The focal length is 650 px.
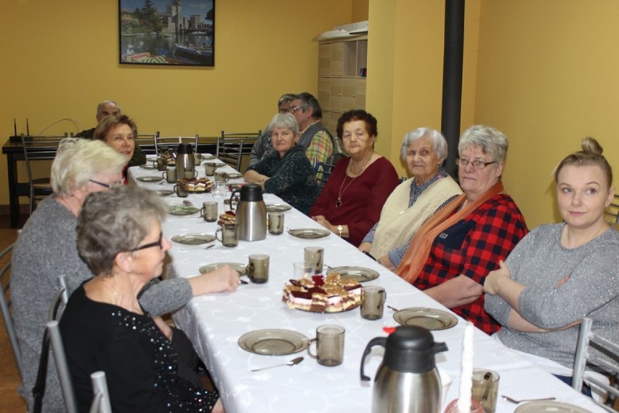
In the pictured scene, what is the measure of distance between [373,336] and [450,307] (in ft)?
2.61

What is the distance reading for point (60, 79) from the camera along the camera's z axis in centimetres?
668

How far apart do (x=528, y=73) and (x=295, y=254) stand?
2614mm

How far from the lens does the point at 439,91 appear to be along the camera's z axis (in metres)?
4.97

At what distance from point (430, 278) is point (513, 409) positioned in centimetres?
129

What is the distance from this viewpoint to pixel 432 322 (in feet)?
5.97

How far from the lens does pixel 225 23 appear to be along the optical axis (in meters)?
7.09

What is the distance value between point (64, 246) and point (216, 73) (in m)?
5.53

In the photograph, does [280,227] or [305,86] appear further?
[305,86]

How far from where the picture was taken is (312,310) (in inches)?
74.5

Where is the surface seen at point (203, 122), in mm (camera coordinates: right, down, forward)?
(-1185, -934, 7223)

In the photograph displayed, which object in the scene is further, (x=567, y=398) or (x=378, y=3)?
(x=378, y=3)

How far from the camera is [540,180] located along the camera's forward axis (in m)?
4.29

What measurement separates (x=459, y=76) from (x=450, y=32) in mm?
331

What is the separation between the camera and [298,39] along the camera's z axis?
738 cm

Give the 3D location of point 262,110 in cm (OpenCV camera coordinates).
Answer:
(-53, -110, 739)

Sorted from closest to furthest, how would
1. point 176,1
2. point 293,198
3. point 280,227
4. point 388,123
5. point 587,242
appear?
point 587,242 → point 280,227 → point 293,198 → point 388,123 → point 176,1

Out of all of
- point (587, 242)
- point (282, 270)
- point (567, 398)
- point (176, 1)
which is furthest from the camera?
point (176, 1)

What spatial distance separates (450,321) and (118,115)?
2712 millimetres

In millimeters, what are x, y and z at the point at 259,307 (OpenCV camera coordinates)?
(-152, 303, 1954)

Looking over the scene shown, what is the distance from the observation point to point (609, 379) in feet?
6.25

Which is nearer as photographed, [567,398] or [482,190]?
[567,398]

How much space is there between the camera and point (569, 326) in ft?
6.23
